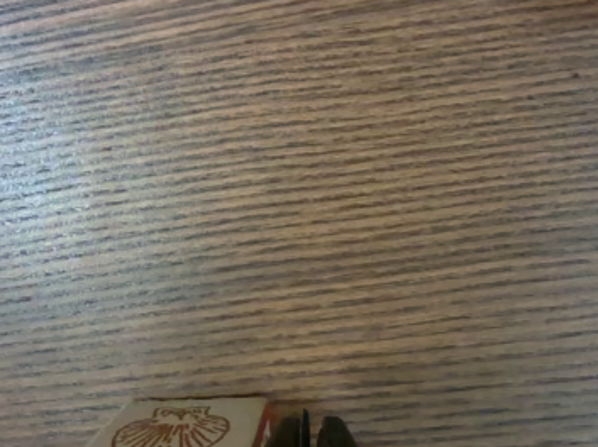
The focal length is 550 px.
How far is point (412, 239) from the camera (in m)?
0.108
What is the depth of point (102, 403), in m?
0.117
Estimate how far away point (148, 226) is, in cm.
11.0
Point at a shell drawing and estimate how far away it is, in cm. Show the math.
Location: (178, 430)
Edge pixels: (113, 436), (227, 430)
Size in pixels = √((227 - 113)² + (436 - 430)²) = 114 px
Physical size ≈ 2.1 cm
Distance = focal length · physical size / size in pixels = 550 · 2.1 / 114 = 10.1 cm
